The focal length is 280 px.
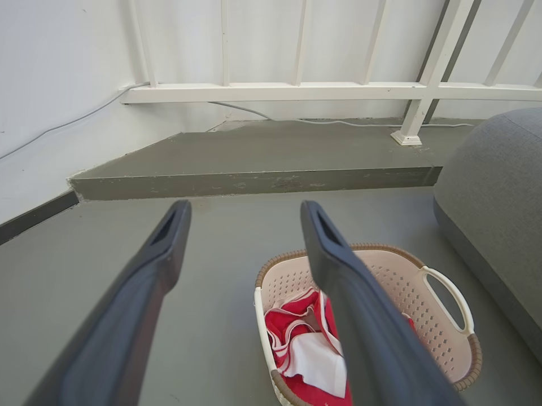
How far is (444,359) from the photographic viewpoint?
43.8 centimetres

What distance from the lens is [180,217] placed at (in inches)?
3.70

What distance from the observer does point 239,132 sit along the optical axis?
927 millimetres

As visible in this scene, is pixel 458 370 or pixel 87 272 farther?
pixel 87 272

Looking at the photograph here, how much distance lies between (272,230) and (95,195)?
1.631 ft

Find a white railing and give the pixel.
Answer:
[270, 93]

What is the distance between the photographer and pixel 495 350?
0.528 meters

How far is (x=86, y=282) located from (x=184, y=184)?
1.095 feet

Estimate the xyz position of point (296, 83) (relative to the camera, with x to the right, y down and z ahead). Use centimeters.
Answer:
(6.7, -32.8, 75.5)

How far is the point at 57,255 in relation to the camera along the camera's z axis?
0.578m

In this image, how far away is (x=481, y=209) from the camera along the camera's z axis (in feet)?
1.835

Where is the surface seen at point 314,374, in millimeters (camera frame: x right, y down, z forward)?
(65, 260, 432)

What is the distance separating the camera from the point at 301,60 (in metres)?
0.721

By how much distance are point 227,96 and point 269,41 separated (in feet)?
1.024

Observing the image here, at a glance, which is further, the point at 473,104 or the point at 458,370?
the point at 473,104

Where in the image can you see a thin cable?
[16, 150]

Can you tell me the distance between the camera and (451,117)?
44.72 inches

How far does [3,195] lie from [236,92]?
61.9cm

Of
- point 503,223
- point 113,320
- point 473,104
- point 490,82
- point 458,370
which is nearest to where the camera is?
point 113,320
